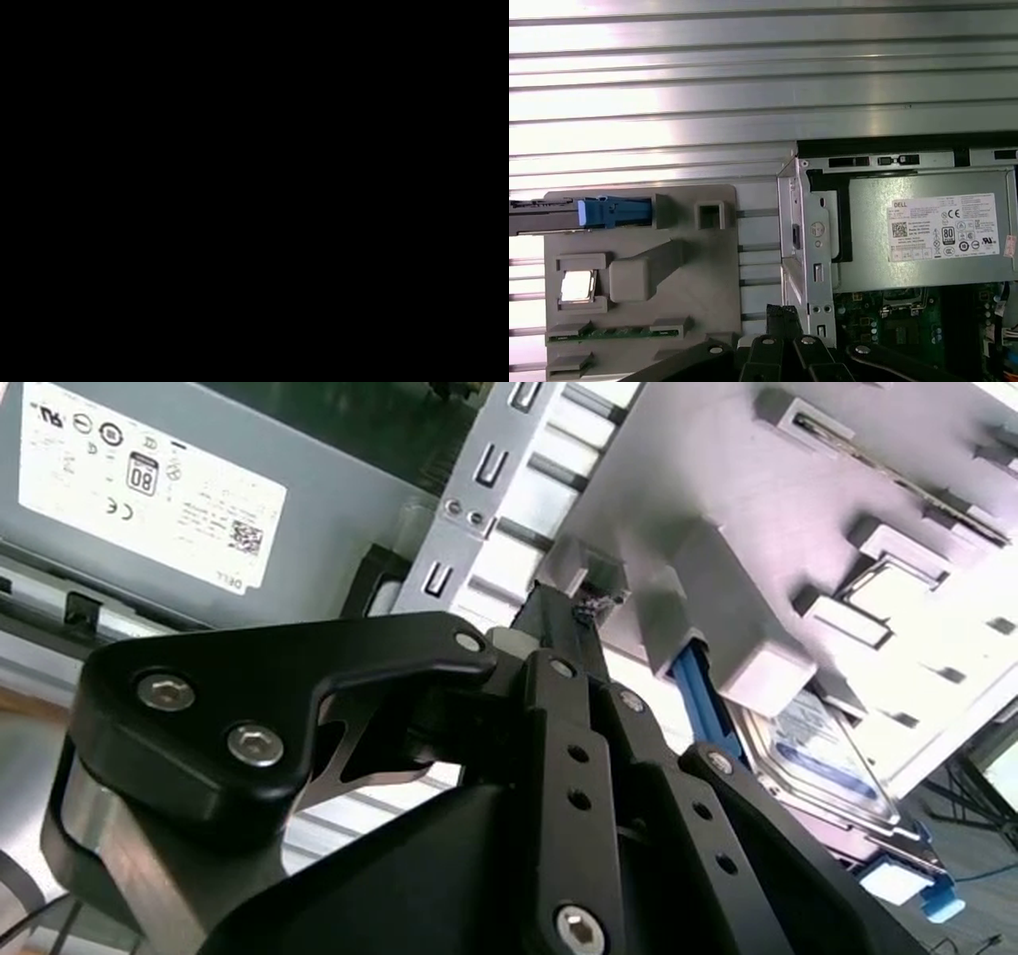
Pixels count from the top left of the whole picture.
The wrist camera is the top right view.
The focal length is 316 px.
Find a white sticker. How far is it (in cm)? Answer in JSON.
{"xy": [930, 231], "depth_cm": 21.2}
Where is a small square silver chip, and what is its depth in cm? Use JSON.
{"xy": [576, 287], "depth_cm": 34.0}
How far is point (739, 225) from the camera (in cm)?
36.4
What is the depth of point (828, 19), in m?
0.373
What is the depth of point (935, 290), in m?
0.351
